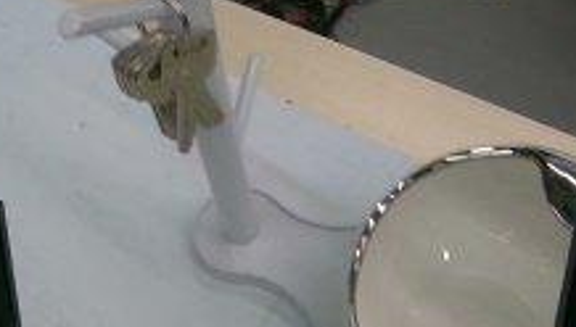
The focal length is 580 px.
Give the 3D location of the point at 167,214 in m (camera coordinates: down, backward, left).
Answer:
(0.033, -0.361, 0.077)

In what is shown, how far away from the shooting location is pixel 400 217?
265 mm

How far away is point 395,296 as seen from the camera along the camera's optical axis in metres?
0.285

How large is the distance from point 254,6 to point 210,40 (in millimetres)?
1217

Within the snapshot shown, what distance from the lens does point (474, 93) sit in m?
1.264

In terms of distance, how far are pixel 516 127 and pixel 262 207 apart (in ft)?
0.570

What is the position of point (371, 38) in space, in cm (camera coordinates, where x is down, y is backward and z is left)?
(-28.6, -136.7, -18.5)

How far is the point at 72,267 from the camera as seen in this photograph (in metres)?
0.343

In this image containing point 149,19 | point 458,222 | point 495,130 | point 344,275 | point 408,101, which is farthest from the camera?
point 408,101

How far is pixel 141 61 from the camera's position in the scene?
0.188m

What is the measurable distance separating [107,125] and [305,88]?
0.480ft

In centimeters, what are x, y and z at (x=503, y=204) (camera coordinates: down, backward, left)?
(1.9, -27.1, -9.6)

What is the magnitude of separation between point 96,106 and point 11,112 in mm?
67

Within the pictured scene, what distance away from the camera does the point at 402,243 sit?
0.905ft

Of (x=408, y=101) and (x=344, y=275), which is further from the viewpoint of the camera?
(x=408, y=101)

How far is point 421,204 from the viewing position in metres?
0.269

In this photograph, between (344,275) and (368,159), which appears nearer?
(344,275)

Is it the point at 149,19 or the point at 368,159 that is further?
the point at 368,159

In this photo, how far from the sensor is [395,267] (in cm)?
27.7

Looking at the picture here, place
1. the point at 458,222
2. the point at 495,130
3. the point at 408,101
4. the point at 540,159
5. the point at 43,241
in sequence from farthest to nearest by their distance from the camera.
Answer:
the point at 408,101 > the point at 495,130 > the point at 43,241 > the point at 458,222 > the point at 540,159

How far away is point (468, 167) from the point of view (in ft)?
0.838

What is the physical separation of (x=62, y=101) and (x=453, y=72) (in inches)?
40.82

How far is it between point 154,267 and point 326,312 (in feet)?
0.354
